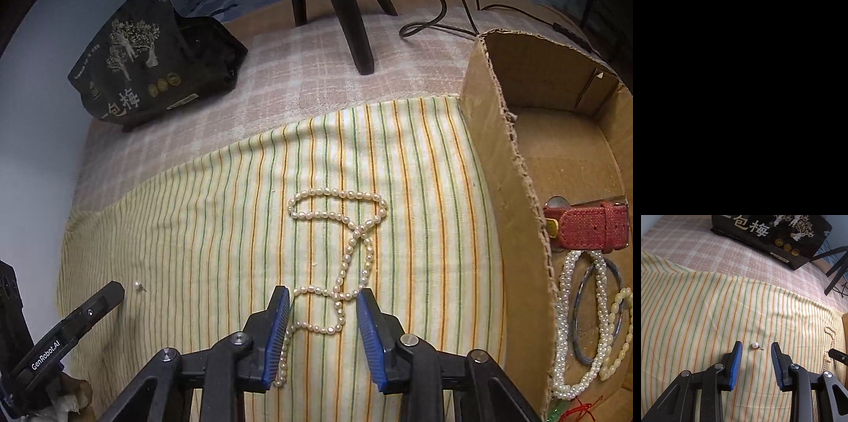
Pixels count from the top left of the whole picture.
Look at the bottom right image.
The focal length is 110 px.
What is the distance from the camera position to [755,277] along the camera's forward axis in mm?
183

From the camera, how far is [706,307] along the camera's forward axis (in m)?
0.140

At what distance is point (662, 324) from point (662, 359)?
0.043 meters

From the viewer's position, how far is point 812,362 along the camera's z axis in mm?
165

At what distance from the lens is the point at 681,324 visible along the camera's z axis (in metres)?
0.123

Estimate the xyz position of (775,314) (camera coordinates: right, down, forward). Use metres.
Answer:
(0.048, -0.007, 0.170)

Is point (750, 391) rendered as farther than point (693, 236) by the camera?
No

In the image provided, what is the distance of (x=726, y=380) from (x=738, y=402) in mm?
74

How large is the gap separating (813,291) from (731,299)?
201mm

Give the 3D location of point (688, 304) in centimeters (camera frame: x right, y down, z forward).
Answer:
(-7.3, -1.7, 13.2)

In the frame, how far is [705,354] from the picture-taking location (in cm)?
12.3

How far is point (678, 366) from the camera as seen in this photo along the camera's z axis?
10.7cm

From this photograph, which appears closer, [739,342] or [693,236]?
[739,342]

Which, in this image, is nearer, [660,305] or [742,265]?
[660,305]

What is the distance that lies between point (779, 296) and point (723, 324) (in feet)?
0.349

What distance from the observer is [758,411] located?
0.116m

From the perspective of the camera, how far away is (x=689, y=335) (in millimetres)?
123
